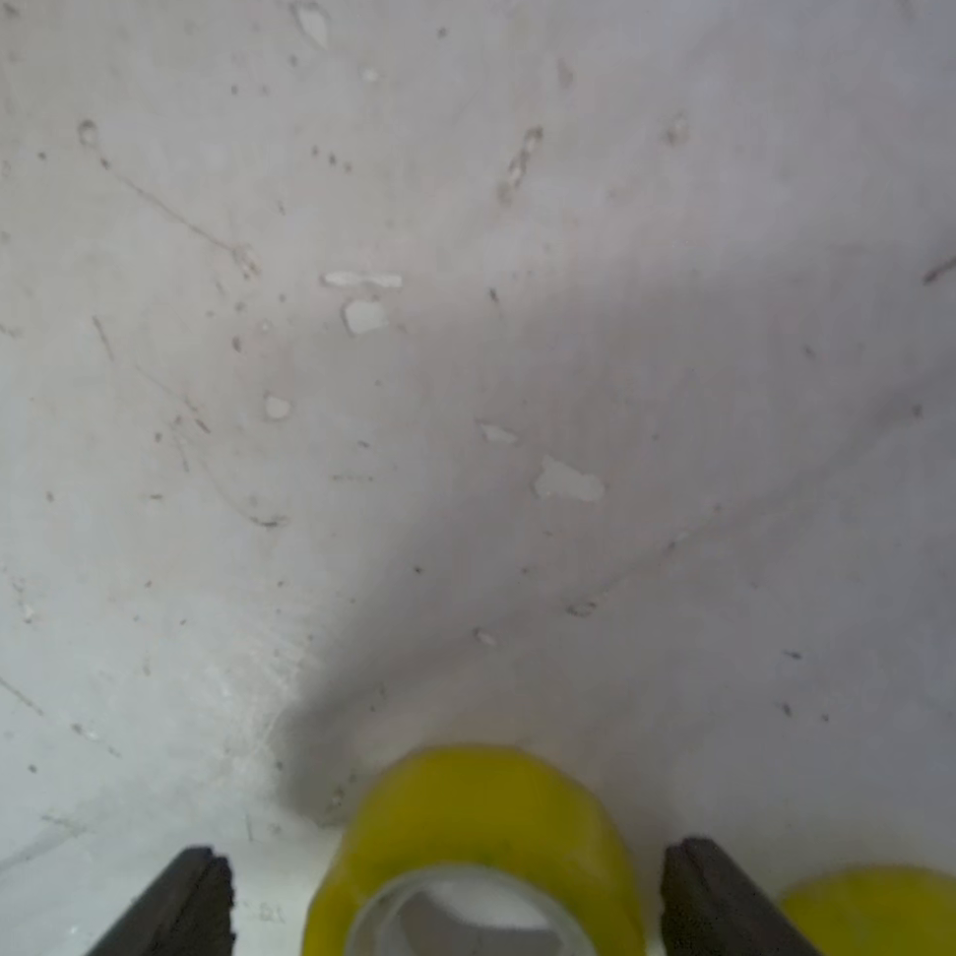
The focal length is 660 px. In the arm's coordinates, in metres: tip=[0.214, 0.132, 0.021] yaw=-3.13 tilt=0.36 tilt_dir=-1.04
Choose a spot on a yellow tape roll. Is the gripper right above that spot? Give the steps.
Yellow tape roll: pixel (478, 936)
Going straight down, the gripper lands at: (444, 878)
Error right in the image ~ 0.003 m
Error up in the image ~ -0.016 m
Image right, in the arm's axes = (cos(yaw), sin(yaw)) = (cos(-3.13), sin(-3.13)) = (-1.000, -0.012)
Image up, in the arm's axes = (-sin(yaw), cos(yaw)) = (0.012, -1.000)
Move = error right * image right + error up * image up = 0.003 * (-1.000, -0.012) + (-0.016) * (0.012, -1.000) = (-0.003, 0.016) m
Goal = tip + move = (0.214, 0.132) + (-0.003, 0.016) = (0.211, 0.148) m
Length of the move = sqrt((-0.003)**2 + 0.016**2) = 0.016 m
Lined up (within 0.02 m)? 0.016 < 0.02, so yes
